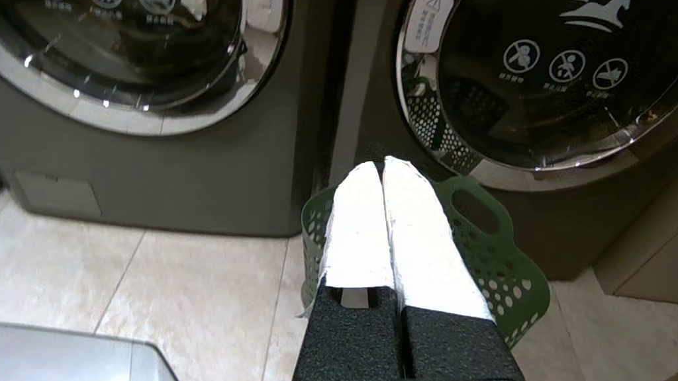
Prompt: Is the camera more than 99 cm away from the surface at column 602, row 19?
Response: nope

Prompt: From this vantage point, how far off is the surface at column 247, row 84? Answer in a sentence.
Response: It's about 75.6 cm away.

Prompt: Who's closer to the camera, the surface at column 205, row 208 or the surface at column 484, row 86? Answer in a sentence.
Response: The surface at column 484, row 86 is in front.

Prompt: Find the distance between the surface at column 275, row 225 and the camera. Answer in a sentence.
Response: It's 102.6 cm away.

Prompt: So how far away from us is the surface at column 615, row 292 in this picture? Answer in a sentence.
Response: The camera is 108.0 cm from the surface at column 615, row 292.

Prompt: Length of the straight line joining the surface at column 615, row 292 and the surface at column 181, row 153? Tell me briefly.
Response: roughly 109.0 cm

